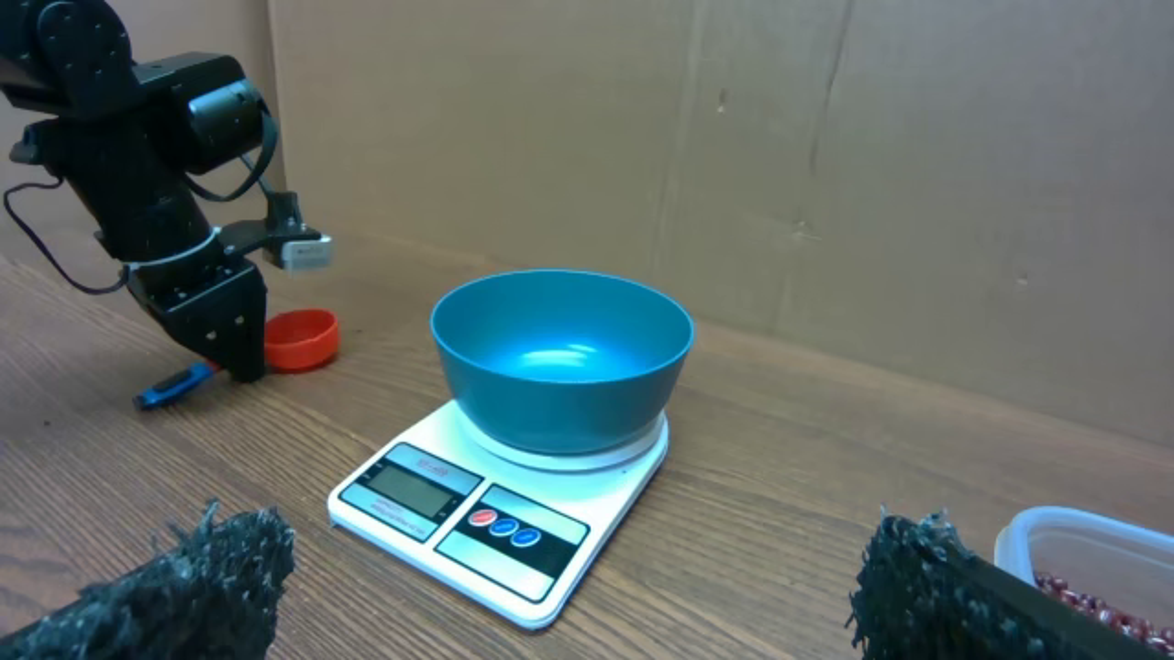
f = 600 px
(1) Does the blue bowl at 564,341 surpass 20 centimeters in width?
Solution: No
(2) please estimate depth for the scale at 499,516
Answer in centimetres. Leave out the unit.
Solution: 33.3
(3) Tell me the distance between the camera and the blue bowl at 564,341. Answer in centimetres. Leave out the unit.
Solution: 46.1
